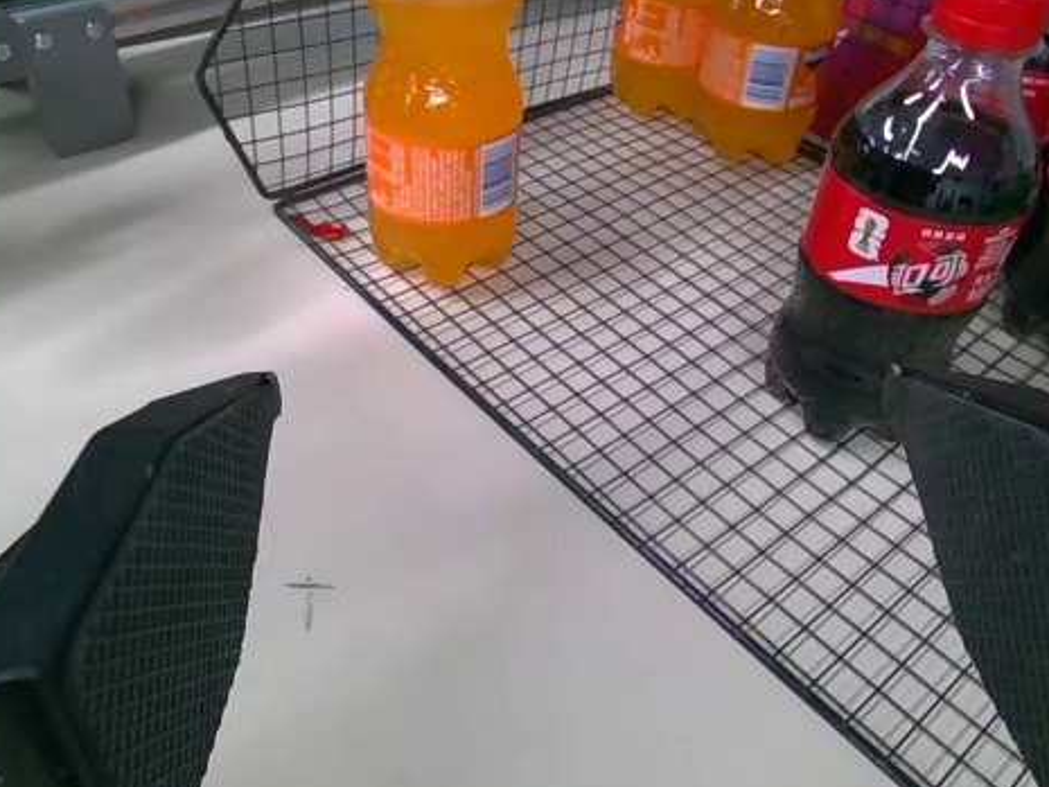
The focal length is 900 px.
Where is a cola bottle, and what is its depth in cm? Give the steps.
Pixel: (903, 219)
Endpoints: (822, 172), (1018, 234)
Span in the image = sqrt((1018 - 822)^2 + (234 - 172)^2) = 206 px
Physical span: about 5.9 cm
Depth = focal length * physical span / span in the image = 900 * 5.9 / 206 = 25.8 cm
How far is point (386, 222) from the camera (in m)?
0.357
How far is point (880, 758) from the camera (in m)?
0.233
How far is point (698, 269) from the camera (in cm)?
39.8
